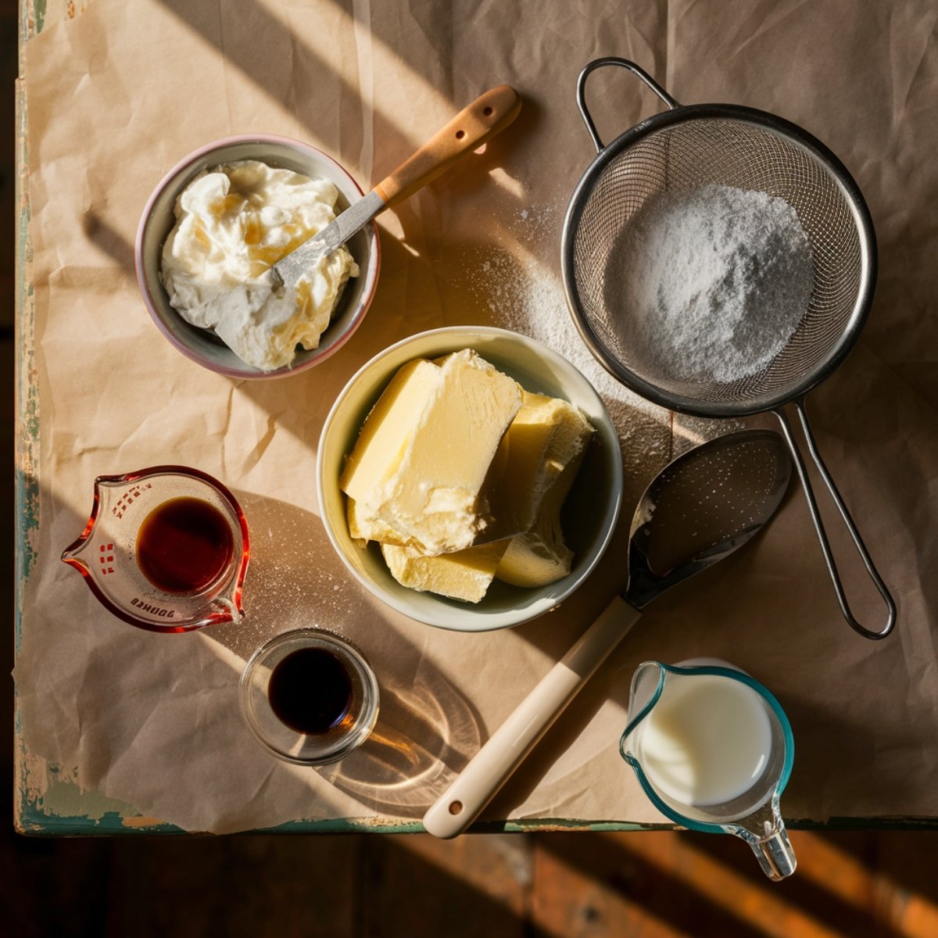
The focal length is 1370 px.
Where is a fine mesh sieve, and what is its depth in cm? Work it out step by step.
Pixel: (735, 165)
Endpoints: (628, 62), (890, 629)
Span in the image = √((890 − 628)² + (629 − 62)²) = 625 px
Actual span ≈ 30.3 cm
Distance = focal length × actual span / span in the image = 1370 × 30.3 / 625 = 66.4 cm
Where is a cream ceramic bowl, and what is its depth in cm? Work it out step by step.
Pixel: (578, 506)
Endpoints: (330, 413), (609, 535)
Span in the image = √((609 − 330)² + (535 − 413)²) = 305 px
Actual span ≈ 14.5 cm
Distance = focal length × actual span / span in the image = 1370 × 14.5 / 305 = 65.1 cm
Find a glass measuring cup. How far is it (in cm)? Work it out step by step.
Pixel: (713, 753)
Endpoints: (647, 661), (793, 871)
Span in the image = √((793 − 647)² + (871 − 661)²) = 256 px
Actual span ≈ 12.5 cm
Distance = focal length × actual span / span in the image = 1370 × 12.5 / 256 = 66.9 cm
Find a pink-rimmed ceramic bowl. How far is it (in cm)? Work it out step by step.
Pixel: (166, 220)
Endpoints: (134, 258), (380, 245)
Span in the image = √((380 − 134)² + (258 − 245)²) = 246 px
Actual span ≈ 12.0 cm
Distance = focal length × actual span / span in the image = 1370 × 12.0 / 246 = 66.8 cm
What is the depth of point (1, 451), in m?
0.898
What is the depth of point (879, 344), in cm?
69.4
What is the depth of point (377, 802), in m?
0.693
